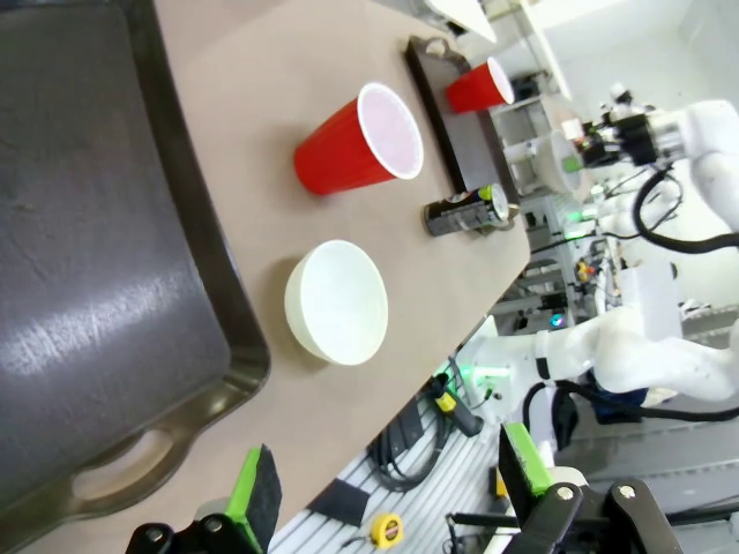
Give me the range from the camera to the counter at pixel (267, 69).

I'd estimate 402 mm.

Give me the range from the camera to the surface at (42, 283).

I'd estimate 210 mm.

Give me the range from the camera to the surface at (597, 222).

I'd estimate 2347 mm.

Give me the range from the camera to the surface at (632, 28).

I'd estimate 2876 mm.

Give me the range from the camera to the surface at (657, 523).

I'd estimate 66 mm.

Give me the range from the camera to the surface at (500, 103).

I'd estimate 717 mm.

